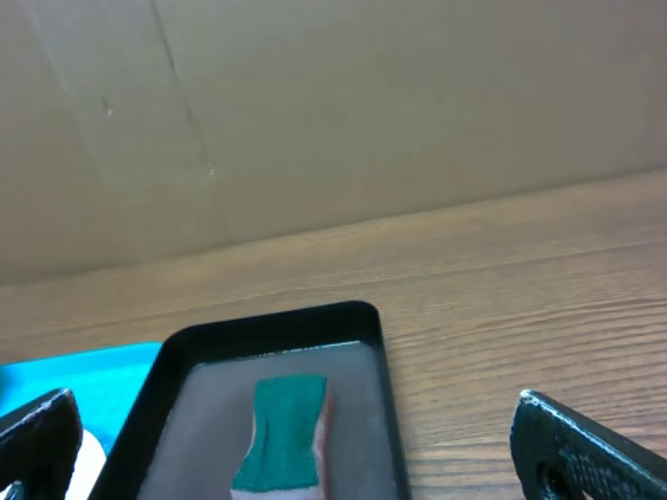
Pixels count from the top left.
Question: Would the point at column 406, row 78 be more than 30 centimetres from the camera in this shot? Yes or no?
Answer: Yes.

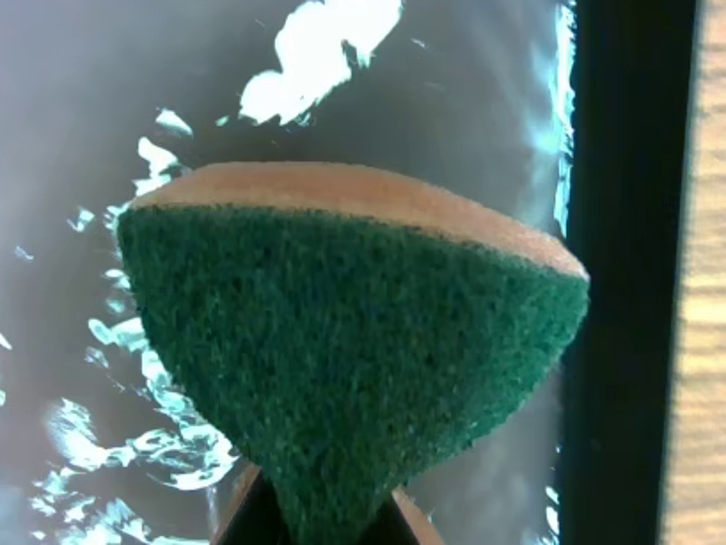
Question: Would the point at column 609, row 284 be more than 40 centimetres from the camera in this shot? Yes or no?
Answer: No.

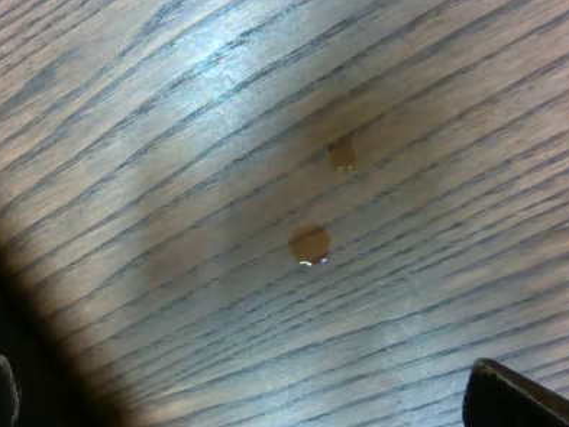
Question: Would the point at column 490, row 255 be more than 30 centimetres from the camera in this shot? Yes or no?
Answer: No.

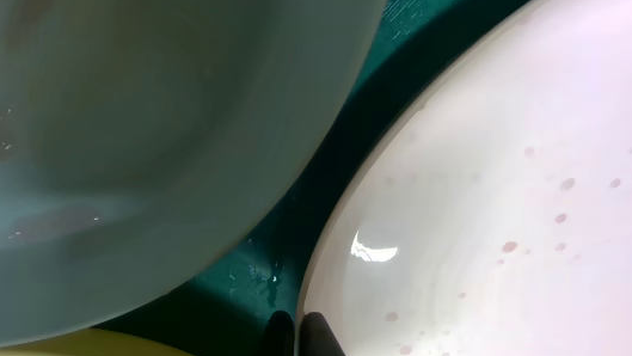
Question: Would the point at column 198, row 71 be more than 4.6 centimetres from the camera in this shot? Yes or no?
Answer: Yes.

